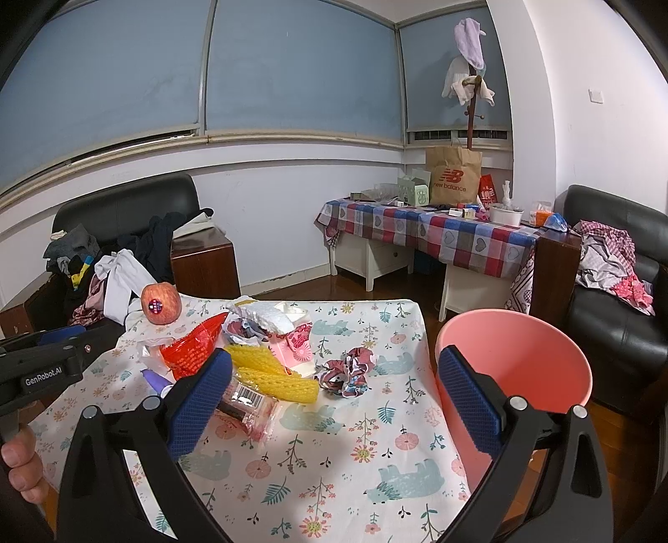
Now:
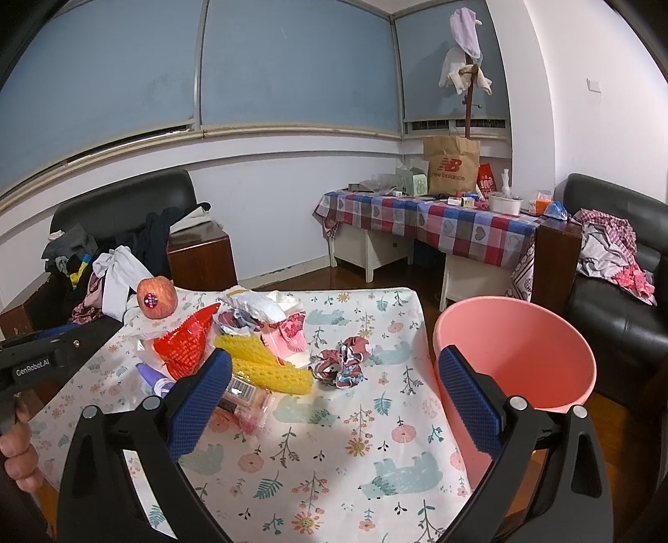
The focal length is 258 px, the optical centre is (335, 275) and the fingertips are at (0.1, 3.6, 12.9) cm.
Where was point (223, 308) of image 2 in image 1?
[232, 317]
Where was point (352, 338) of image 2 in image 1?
[357, 349]
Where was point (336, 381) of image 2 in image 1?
[342, 391]
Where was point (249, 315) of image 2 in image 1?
[258, 325]
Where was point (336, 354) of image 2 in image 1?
[342, 364]
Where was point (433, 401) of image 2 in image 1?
[435, 410]
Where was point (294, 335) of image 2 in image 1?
[300, 345]
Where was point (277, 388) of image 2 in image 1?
[285, 397]
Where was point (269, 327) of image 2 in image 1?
[276, 337]
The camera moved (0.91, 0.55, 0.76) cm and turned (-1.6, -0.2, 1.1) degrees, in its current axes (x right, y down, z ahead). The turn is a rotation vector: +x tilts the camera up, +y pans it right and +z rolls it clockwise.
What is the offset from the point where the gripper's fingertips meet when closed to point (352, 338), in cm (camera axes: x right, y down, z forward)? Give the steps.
Same point in image 1: (357, 349)
Lens distortion: small
Without the rotation = (357, 349) rotated by (1.6, 0.2, -1.1) degrees = (359, 341)
Disparity in x = 359 − 352 = 7 px, too small to triangulate
Depth by eye ≈ 29.9 cm
Right of the camera ≈ 2.1 cm
Down from the camera ≈ 7.5 cm
From the fingertips = (right, down, depth) − fingertips = (2.1, 7.5, 29.9) − (0.1, 3.6, 12.9) = (2.0, 3.9, 17.0) cm
Between the fingers? no
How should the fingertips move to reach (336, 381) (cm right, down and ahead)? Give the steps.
Same point in image 1: (342, 391)
Lens distortion: small
Without the rotation = (342, 391) rotated by (1.6, 0.2, -1.1) degrees = (345, 382)
Disparity in x = 345 − 336 = 9 px, too small to triangulate
Depth by eye ≈ 23.4 cm
Right of the camera ≈ 0.1 cm
Down from the camera ≈ 10.2 cm
From the fingertips = (right, down, depth) − fingertips = (0.1, 10.2, 23.4) − (0.1, 3.6, 12.9) = (0.0, 6.6, 10.5) cm
Between the fingers? no
